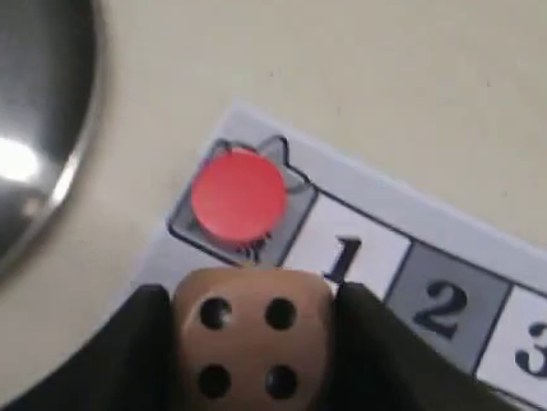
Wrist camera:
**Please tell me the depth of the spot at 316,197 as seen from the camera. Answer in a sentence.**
The camera is 28.3 cm from the spot at 316,197.

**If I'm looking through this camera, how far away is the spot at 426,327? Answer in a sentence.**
That's 27.8 cm.

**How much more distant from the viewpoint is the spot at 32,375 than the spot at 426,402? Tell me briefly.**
18.0 cm behind.

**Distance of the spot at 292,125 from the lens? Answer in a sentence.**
I'd estimate 28.8 cm.

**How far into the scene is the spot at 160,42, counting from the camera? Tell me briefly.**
Depth: 28.9 cm.

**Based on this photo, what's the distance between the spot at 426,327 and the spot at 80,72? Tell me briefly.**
Best guess: 18.7 cm.

